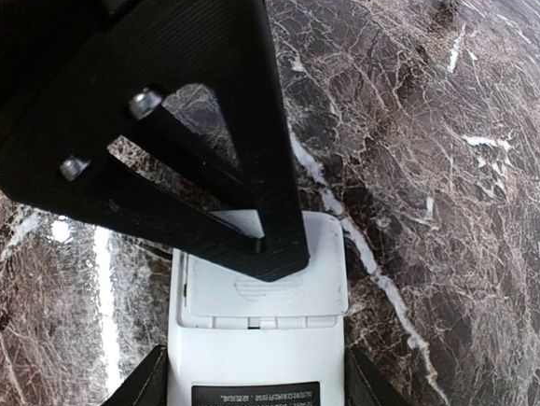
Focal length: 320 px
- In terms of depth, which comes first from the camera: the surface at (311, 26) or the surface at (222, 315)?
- The surface at (222, 315), by the look of it.
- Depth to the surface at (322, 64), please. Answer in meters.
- It's roughly 0.158 m from the lens.
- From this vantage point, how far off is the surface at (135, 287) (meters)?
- 0.105 m, roughly.
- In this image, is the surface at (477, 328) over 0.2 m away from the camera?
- No.
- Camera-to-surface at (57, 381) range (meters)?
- It's 0.087 m away.
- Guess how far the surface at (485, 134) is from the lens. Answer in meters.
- 0.152 m from the camera.
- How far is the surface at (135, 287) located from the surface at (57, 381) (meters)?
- approx 0.050 m
